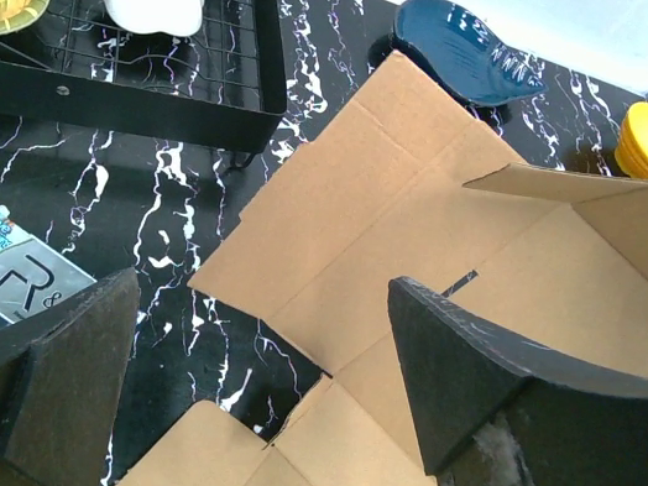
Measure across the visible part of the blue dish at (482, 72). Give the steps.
True size ≈ 17.9 cm
Edge pixels: (399, 7), (519, 98)
Apparent size = √((519 − 399)² + (98 − 7)²) = 151 px
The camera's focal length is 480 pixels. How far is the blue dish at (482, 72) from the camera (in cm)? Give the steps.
Depth = focal length × true size ÷ apparent size = 480 × 17.9 ÷ 151 = 56.9 cm
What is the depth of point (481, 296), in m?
0.274
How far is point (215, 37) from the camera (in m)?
0.466
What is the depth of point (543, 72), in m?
0.664
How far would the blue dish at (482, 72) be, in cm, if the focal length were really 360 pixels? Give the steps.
Depth = focal length × true size ÷ apparent size = 360 × 17.9 ÷ 151 = 42.7 cm
